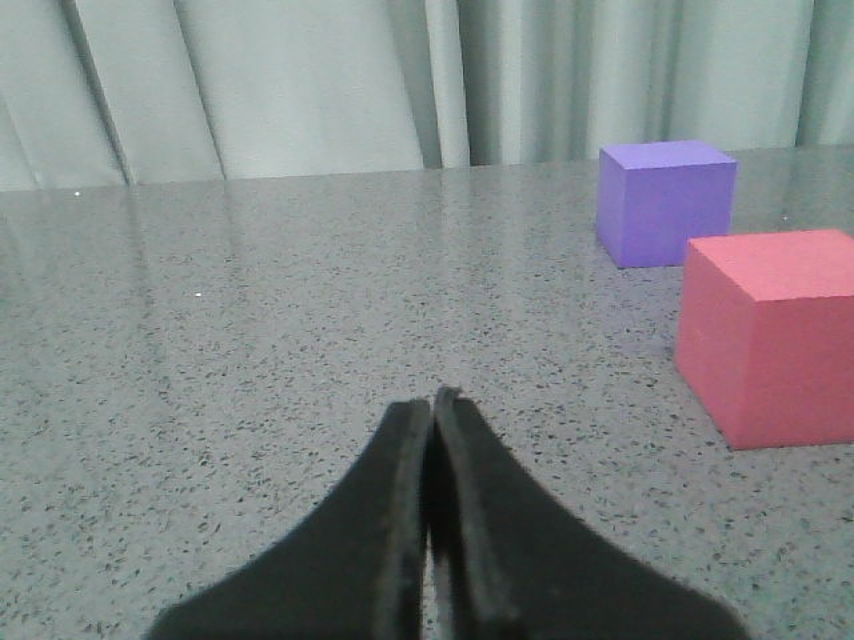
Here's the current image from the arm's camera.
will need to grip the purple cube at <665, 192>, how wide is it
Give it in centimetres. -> about 7.7 centimeters
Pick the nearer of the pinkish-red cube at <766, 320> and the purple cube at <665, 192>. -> the pinkish-red cube
